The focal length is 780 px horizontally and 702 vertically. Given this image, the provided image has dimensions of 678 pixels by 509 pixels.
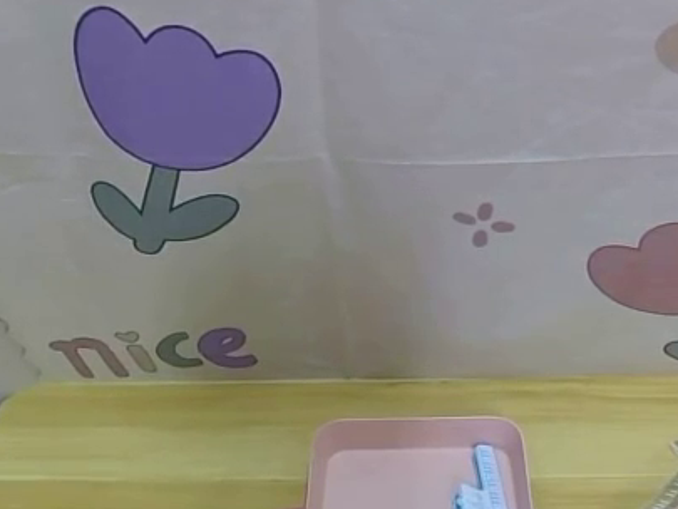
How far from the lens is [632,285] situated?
677 mm

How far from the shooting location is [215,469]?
2.300 feet

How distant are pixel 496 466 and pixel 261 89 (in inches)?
15.94

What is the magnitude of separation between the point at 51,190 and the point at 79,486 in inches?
11.64

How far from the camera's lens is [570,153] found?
58.4cm

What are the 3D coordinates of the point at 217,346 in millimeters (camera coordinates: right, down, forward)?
(-119, 101, 764)

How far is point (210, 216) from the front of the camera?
645 mm

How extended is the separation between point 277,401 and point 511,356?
0.240 meters

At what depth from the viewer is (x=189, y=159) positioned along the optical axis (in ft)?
1.979

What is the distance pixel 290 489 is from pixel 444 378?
0.681 feet

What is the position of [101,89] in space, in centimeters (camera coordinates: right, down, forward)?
(-16.7, -12.9, 57.1)

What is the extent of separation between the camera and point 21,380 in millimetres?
805

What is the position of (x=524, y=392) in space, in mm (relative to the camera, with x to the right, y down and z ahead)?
(187, 154, 762)

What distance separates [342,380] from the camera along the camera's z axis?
2.593ft

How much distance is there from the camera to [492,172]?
0.599 meters

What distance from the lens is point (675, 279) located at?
2.213 feet
